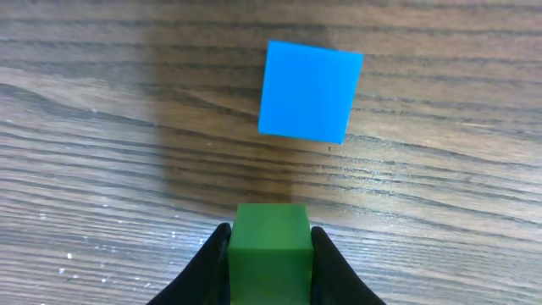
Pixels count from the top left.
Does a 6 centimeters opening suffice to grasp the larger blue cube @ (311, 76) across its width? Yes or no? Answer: yes
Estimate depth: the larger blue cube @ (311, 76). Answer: Relative to the camera, the larger blue cube @ (311, 76) sits at a depth of 8 centimeters.
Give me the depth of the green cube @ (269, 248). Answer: The range from the camera to the green cube @ (269, 248) is 8 centimeters.
